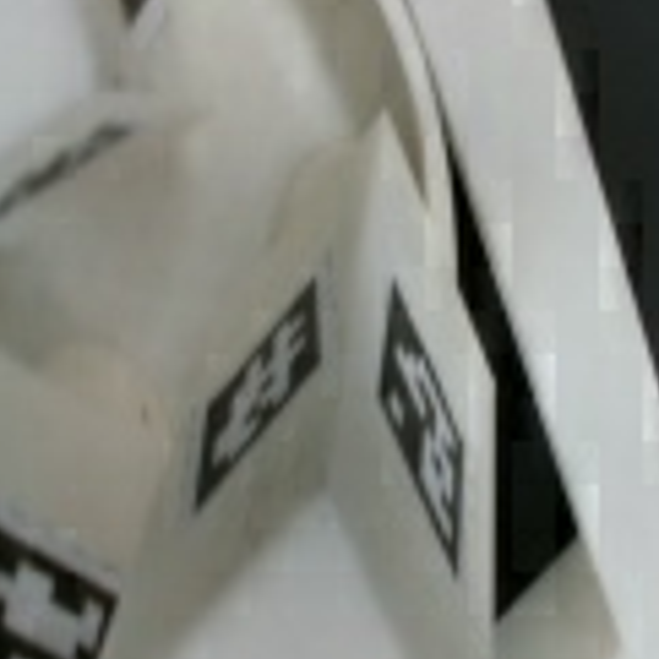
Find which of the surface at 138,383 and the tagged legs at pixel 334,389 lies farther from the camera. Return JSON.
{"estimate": "surface at 138,383"}
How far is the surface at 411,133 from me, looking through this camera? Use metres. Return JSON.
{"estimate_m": 0.171}
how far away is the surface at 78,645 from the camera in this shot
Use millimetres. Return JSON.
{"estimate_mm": 136}
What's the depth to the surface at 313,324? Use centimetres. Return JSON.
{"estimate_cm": 12.2}
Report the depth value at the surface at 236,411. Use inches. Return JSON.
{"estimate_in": 5.0}
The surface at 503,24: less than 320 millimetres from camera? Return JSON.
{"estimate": true}
